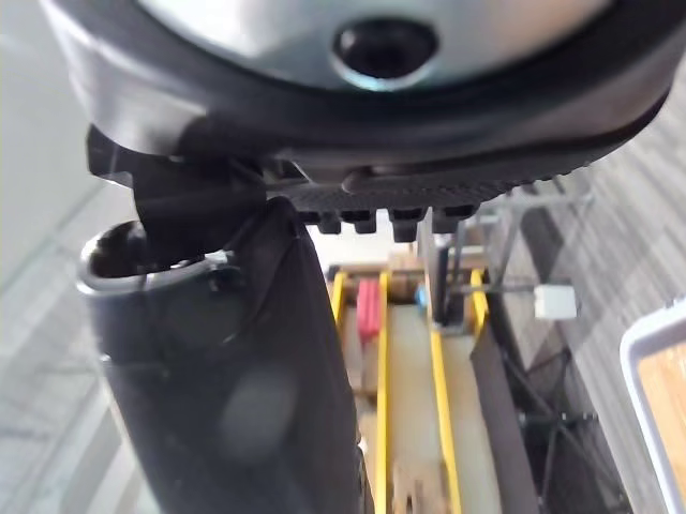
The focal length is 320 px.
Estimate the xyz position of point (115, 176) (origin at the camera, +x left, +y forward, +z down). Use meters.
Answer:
(0.047, 0.065, -0.018)

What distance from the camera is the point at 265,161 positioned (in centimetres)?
6.1

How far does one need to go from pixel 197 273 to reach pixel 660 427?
46.0cm

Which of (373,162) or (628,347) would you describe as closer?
(373,162)

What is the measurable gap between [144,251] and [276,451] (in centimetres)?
4.5

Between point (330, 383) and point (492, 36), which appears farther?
point (330, 383)

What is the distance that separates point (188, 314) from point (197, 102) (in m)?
0.034

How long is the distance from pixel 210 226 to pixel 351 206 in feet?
0.122

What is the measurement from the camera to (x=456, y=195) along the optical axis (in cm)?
7.9

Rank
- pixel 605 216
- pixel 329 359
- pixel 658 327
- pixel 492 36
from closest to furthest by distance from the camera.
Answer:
pixel 492 36 → pixel 329 359 → pixel 658 327 → pixel 605 216

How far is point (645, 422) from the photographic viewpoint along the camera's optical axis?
1.091 feet

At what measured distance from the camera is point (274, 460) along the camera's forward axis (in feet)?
0.198

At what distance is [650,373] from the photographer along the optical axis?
332 mm

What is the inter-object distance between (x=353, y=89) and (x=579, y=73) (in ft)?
0.122

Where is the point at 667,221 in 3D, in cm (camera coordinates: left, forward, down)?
(-95.9, 95.7, -12.6)

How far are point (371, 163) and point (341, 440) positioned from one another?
0.063 metres

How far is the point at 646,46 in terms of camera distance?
0.163 feet

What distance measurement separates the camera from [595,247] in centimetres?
130.3

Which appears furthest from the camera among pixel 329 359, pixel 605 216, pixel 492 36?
pixel 605 216

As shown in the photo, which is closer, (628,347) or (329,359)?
(329,359)

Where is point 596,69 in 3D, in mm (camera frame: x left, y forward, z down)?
(-40, 52, -32)

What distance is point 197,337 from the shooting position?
51mm

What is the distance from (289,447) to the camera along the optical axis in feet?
0.203
